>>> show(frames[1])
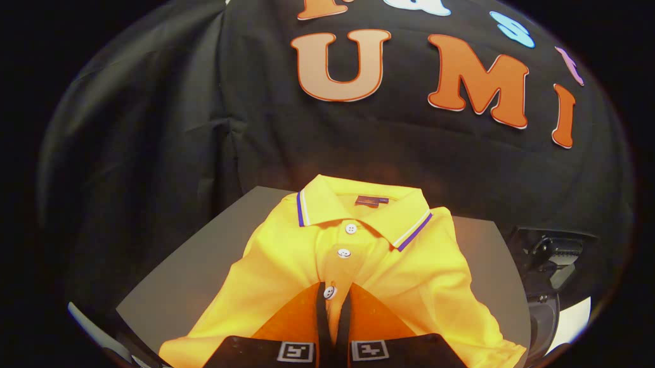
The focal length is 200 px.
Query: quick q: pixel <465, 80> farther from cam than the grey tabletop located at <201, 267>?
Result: yes
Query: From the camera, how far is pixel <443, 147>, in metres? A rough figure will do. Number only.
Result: 0.57
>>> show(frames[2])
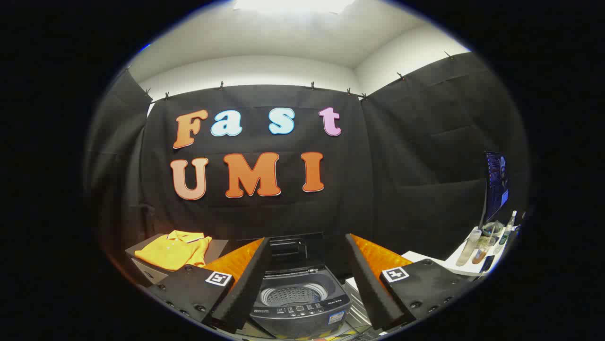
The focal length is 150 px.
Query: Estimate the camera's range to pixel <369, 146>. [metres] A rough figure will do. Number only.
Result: 1.29
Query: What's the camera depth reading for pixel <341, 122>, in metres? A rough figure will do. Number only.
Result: 1.23
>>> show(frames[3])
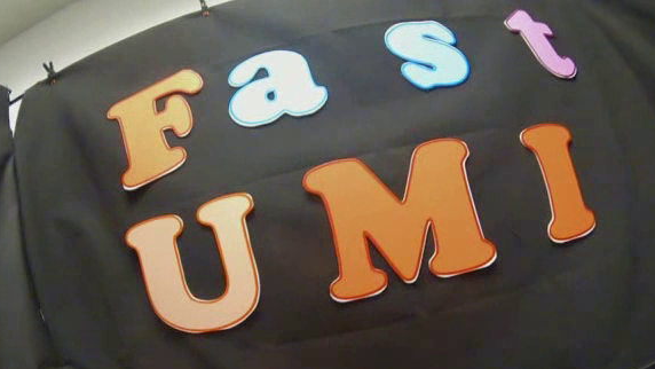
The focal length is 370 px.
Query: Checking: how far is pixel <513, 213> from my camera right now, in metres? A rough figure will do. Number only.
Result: 0.78
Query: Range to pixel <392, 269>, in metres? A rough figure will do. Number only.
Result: 0.75
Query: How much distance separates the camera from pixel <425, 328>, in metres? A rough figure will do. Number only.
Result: 0.71
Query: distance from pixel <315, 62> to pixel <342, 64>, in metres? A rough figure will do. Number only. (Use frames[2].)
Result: 0.51
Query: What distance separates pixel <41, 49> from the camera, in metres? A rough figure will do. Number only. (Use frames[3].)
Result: 1.32
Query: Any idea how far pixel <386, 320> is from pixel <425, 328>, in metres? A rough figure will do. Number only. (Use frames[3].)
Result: 0.09
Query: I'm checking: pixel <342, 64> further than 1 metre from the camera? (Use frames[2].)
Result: yes
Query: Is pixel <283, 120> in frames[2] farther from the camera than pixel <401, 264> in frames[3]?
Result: yes
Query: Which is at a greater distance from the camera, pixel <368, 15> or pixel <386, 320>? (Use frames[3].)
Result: pixel <368, 15>
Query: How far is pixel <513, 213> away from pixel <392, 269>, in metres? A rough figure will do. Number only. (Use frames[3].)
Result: 0.33
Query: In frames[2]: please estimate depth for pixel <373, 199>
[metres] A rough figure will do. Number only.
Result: 1.22
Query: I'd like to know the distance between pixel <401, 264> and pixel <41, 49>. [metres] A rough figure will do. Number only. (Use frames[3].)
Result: 1.93
